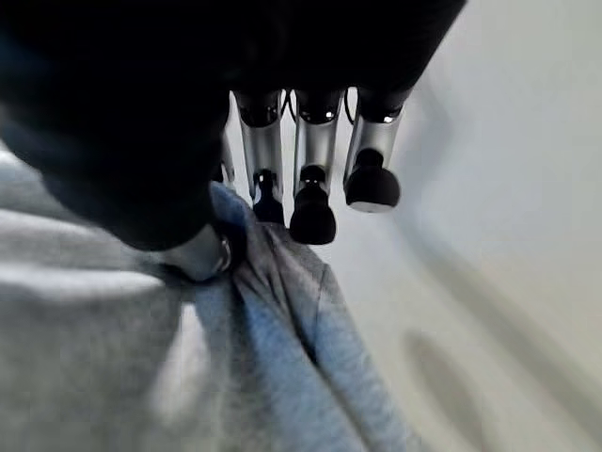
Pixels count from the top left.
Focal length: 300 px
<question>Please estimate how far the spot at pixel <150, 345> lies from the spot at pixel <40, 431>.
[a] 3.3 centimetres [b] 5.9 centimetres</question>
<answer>a</answer>
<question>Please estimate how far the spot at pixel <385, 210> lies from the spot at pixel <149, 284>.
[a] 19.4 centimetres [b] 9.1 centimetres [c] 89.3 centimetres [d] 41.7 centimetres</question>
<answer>b</answer>
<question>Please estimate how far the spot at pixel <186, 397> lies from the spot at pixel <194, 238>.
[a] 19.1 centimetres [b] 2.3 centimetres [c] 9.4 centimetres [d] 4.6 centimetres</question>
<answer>d</answer>
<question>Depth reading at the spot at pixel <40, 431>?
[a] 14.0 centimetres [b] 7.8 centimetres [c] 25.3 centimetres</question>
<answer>b</answer>
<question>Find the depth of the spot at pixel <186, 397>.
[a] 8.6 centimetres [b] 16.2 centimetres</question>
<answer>a</answer>
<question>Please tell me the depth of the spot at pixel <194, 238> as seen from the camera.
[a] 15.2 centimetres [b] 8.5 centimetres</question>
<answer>b</answer>
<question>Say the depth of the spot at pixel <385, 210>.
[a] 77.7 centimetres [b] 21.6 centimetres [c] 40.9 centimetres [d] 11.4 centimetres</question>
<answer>d</answer>
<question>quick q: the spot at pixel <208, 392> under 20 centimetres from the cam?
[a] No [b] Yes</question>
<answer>b</answer>
